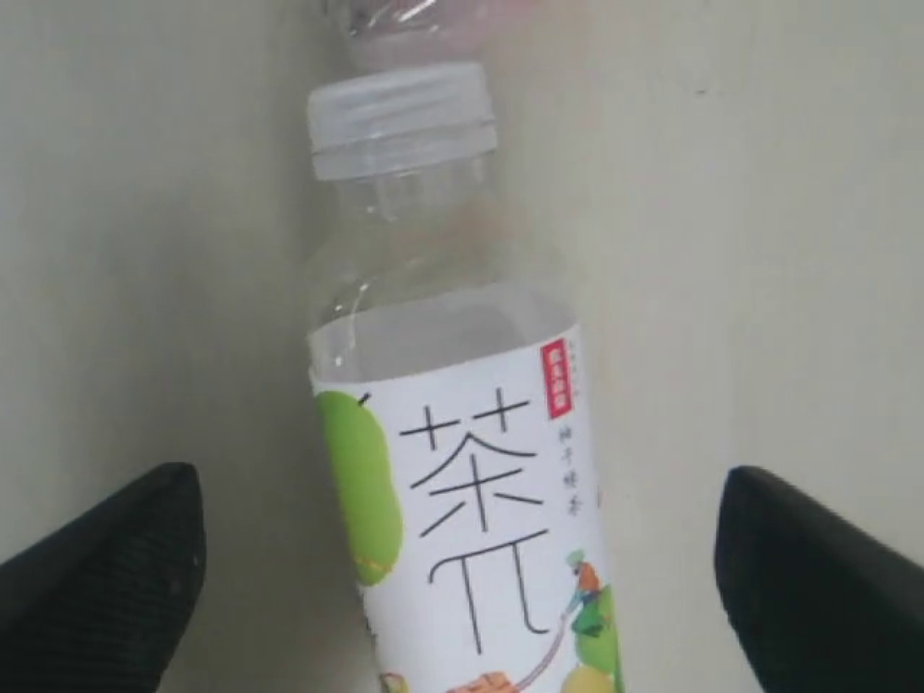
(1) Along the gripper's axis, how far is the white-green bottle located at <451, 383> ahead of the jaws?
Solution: That'd be 3 centimetres.
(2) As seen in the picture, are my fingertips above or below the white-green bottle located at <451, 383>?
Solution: In the picture, the fingertips are below the white-green bottle located at <451, 383>.
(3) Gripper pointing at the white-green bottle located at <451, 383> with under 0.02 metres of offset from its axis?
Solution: Yes
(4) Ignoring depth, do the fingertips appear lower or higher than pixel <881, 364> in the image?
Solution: In the image, the fingertips appear lower than pixel <881, 364>.
